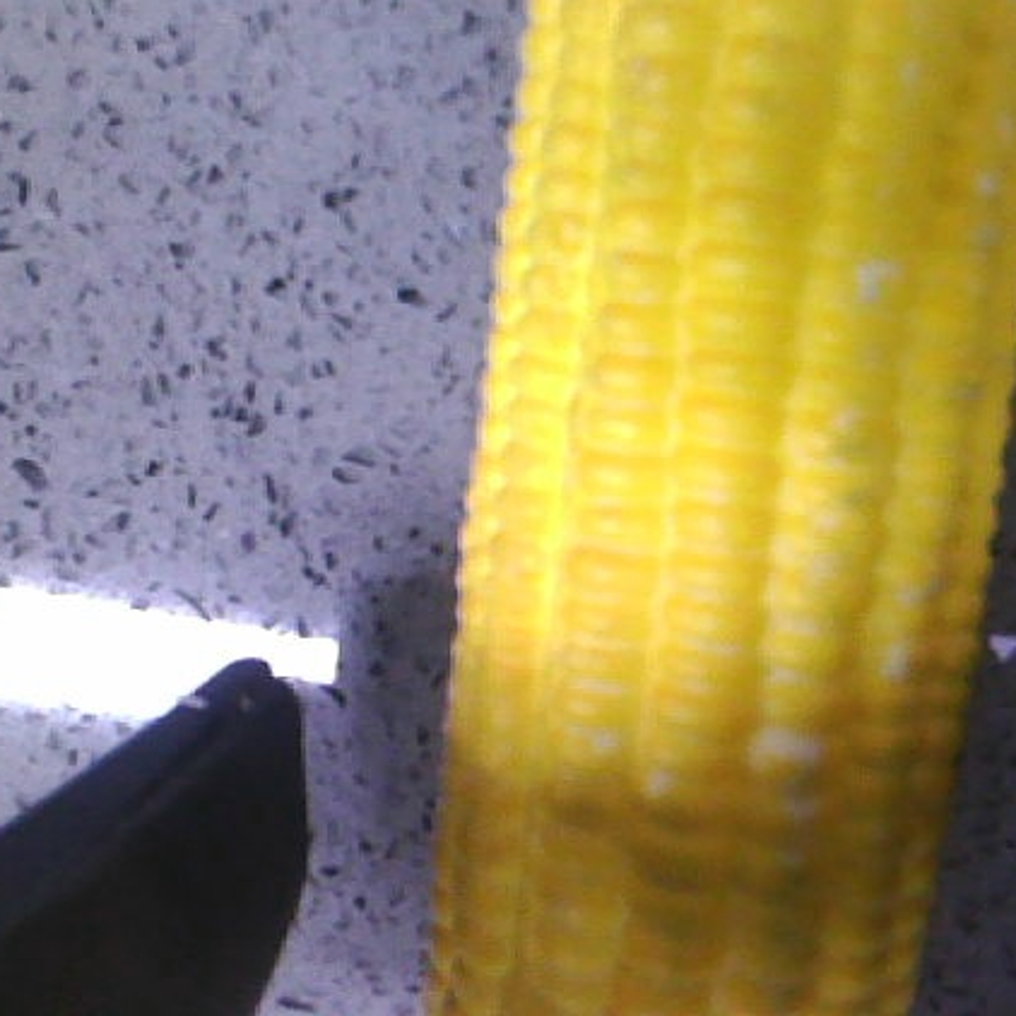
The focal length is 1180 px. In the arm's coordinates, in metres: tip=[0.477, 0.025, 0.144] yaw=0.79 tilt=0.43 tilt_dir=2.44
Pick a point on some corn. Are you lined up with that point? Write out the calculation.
Corn: pixel (800, 63)
Going straight down, the gripper lands at: (682, 735)
Offset right in the picture ≈ 0.012 m
Offset up in the picture ≈ 0.057 m
Picture right, in the arm's axes = (cos(yaw), sin(yaw)) = (cos(0.79), sin(0.79)) = (0.704, 0.710)
Picture up, in the arm's axes = (-sin(yaw), cos(yaw)) = (-0.710, 0.704)
Move = offset right × picture right + offset up × picture up = 0.012 × (0.704, 0.710) + 0.057 × (-0.710, 0.704) = (-0.032, 0.049) m
New position = tip + move = (0.477, 0.025) + (-0.032, 0.049) = (0.445, 0.074) m
Length of the move = √((-0.032)² + 0.049²) = 0.059 m
Lined up (within 0.02 m)? 0.059 ≥ 0.02, so no
